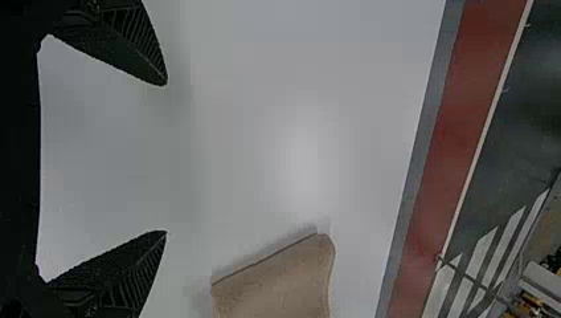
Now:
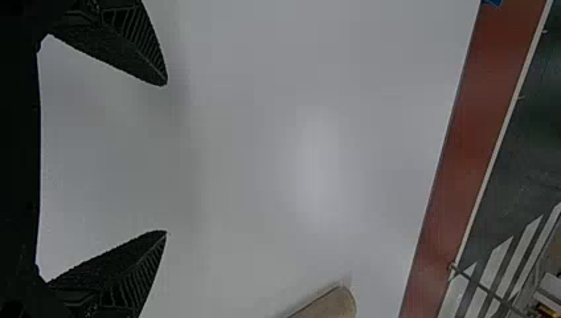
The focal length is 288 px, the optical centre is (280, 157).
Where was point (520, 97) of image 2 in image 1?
[504, 90]
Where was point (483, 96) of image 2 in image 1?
[468, 89]
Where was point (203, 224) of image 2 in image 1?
[160, 218]
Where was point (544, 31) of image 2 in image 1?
[527, 24]
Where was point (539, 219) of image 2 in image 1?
[522, 209]
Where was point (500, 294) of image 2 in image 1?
[486, 284]
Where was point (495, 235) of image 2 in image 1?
[480, 226]
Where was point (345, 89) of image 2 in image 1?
[308, 78]
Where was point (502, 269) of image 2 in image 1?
[487, 259]
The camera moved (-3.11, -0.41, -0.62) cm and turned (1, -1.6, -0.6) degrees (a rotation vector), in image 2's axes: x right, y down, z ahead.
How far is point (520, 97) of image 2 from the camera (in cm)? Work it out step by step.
In image 1: (504, 90)
Lens distortion: small
Without the rotation = (504, 90) rotated by (-1, 1.6, 0.6) degrees = (517, 96)
Disparity in x = 517 − 520 = -3 px, too small to triangulate
Depth ≈ 242.8 cm
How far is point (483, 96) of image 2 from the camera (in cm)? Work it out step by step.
In image 1: (468, 89)
Lens distortion: small
Without the rotation = (468, 89) rotated by (-1, 1.6, 0.6) degrees = (480, 95)
Disparity in x = 480 − 483 = -3 px, too small to triangulate
Depth ≈ 209.5 cm
